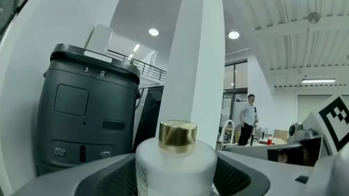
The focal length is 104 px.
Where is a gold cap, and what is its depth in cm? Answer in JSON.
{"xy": [178, 135], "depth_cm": 6.8}
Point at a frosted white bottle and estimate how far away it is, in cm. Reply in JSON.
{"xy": [176, 178], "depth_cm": 5.7}
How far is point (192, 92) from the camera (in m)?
0.378
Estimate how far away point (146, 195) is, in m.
0.063
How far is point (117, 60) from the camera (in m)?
0.434
